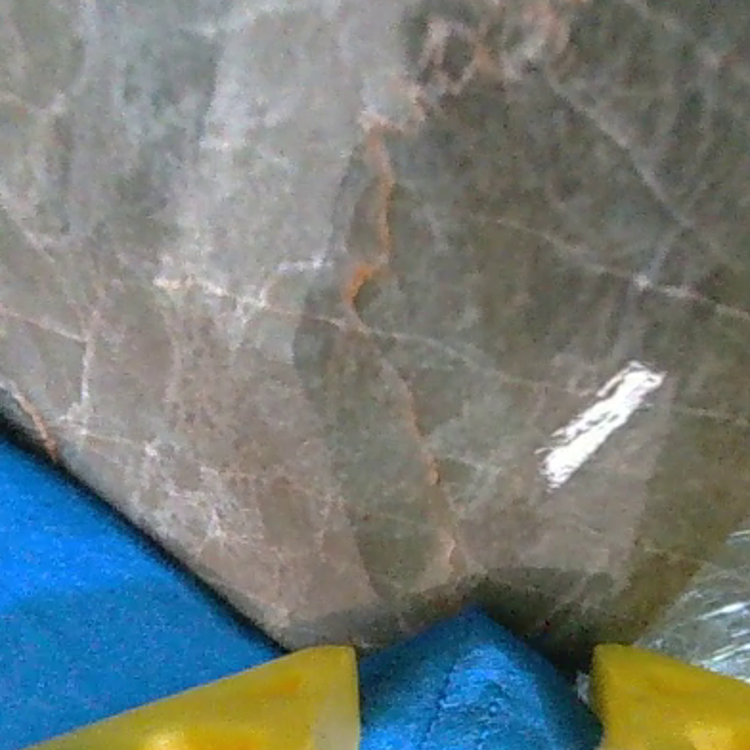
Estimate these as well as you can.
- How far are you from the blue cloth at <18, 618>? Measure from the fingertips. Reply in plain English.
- The fingertips are 2.8 inches from the blue cloth at <18, 618>.
